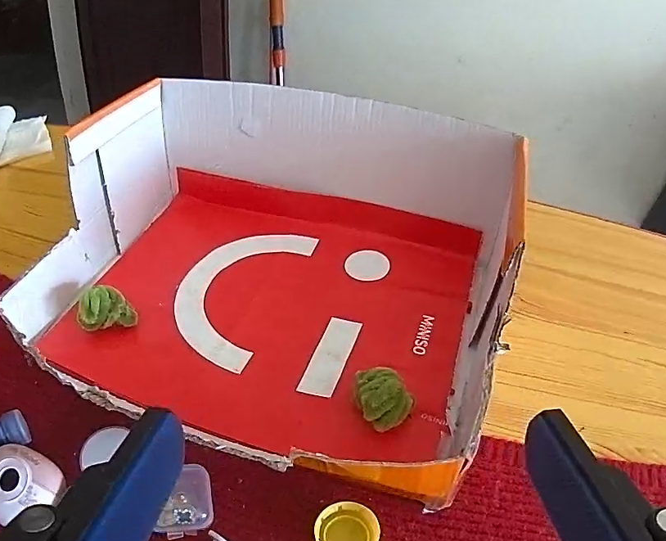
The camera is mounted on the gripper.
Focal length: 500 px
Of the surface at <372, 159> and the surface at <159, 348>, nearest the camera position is the surface at <159, 348>.
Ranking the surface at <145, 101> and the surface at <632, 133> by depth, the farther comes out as the surface at <632, 133>.
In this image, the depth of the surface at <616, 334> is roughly 322 millimeters.
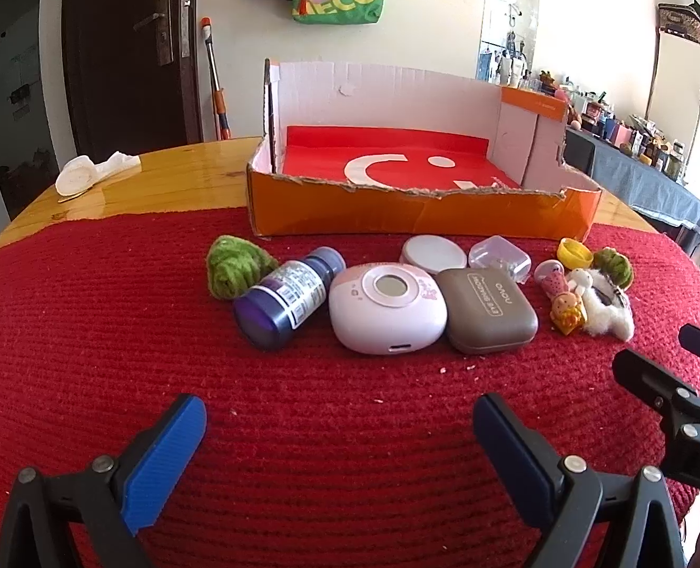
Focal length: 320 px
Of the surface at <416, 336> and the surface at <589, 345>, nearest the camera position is the surface at <416, 336>.
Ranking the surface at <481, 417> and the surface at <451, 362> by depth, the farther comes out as the surface at <451, 362>.
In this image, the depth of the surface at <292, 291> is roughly 142 millimeters.
